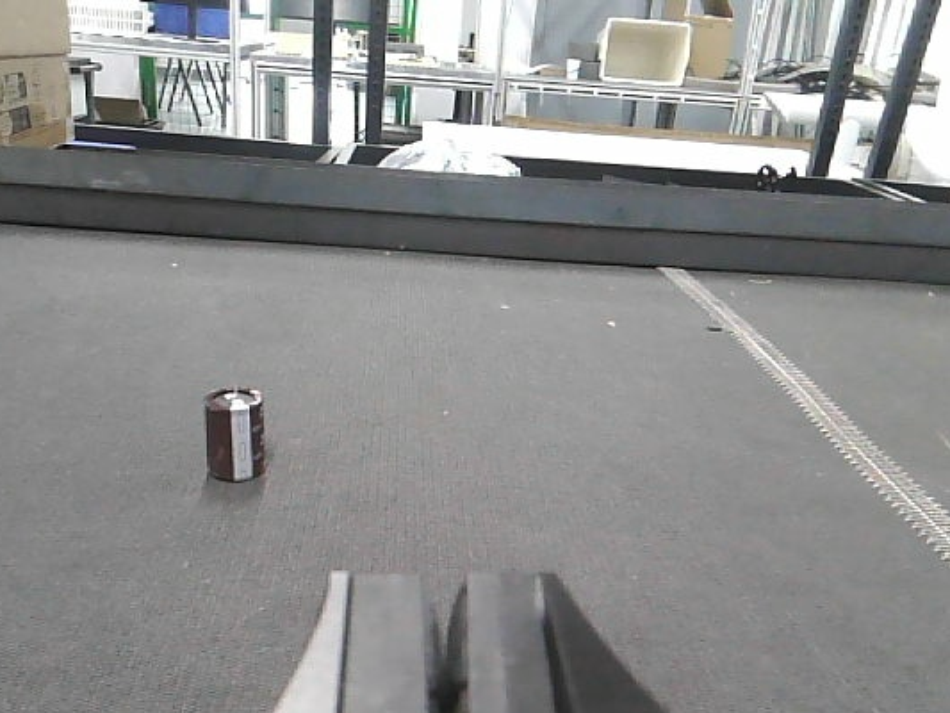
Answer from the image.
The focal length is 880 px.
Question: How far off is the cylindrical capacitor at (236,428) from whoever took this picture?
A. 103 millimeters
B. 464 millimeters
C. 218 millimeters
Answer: B

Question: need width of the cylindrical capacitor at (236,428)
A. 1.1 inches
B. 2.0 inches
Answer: A

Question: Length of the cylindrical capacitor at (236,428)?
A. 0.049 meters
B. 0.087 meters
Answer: A

